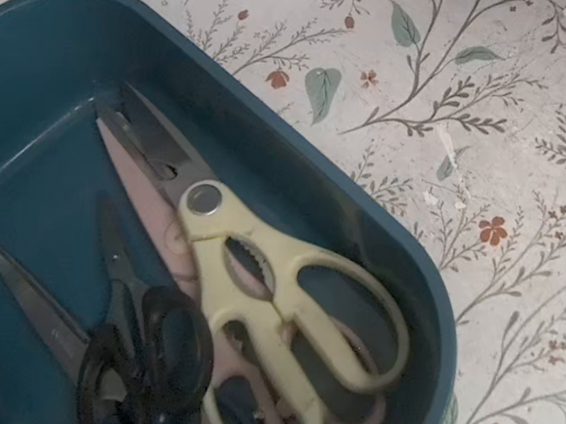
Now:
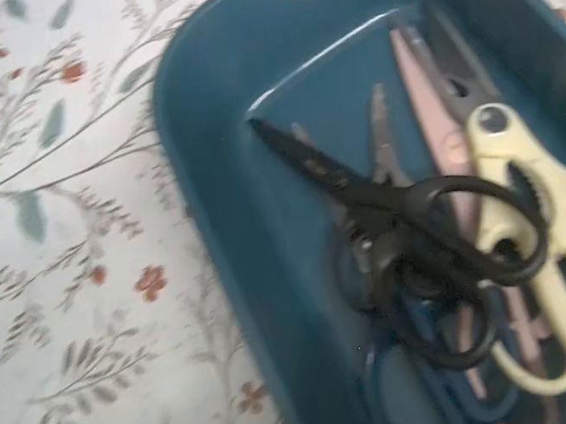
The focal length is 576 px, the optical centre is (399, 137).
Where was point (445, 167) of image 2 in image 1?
[168, 259]
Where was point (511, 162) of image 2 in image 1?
[229, 239]
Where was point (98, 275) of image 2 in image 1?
out of view
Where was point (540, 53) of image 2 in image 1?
[245, 128]
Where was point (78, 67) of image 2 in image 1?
out of view
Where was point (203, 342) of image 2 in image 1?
out of view
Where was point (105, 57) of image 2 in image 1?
out of view
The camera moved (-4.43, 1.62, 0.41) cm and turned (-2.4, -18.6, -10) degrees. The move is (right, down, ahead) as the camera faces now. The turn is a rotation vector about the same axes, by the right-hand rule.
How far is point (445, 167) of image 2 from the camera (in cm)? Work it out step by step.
In image 1: (168, 259)
Lens distortion: small, but non-square pixels can throw off triangulation
Depth by eye ≈ 27.9 cm
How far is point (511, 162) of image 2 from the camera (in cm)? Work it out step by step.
In image 1: (229, 239)
Lens distortion: small, but non-square pixels can throw off triangulation
Depth by eye ≈ 26.6 cm
